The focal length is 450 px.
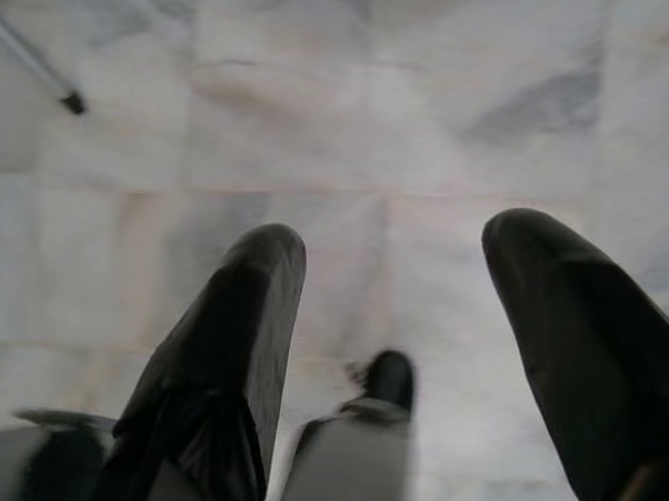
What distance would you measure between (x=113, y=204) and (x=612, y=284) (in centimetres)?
84.3

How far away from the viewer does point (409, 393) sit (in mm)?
627

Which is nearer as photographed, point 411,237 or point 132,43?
point 411,237

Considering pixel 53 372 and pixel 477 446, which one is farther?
pixel 53 372

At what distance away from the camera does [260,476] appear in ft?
0.240

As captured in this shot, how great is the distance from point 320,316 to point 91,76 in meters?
0.592

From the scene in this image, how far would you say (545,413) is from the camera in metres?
0.080

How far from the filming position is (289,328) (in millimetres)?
88

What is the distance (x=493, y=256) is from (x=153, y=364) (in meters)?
0.072

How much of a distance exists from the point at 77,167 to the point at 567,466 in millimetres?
898

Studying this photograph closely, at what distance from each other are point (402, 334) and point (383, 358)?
4.3 centimetres

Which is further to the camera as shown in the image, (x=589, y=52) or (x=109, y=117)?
(x=109, y=117)

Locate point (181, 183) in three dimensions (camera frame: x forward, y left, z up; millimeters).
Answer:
(756, 256, 112)

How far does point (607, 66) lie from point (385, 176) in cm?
35.6

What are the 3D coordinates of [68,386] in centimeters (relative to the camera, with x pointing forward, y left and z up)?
(77.0, 45.1, -22.9)

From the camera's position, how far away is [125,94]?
2.587ft

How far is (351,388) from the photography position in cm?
65.9

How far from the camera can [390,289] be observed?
0.657m

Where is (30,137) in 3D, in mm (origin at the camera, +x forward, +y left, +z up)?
(808, 547, 204)

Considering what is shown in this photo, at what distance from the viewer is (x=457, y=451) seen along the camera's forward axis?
2.103ft

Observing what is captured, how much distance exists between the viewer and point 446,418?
2.113 ft
